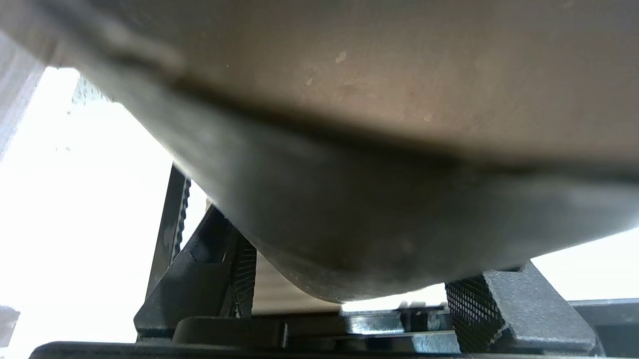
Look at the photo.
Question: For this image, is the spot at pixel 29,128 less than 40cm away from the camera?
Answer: yes

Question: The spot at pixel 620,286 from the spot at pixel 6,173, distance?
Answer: Close to 28.5cm.

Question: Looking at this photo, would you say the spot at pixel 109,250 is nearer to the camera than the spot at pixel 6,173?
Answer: no

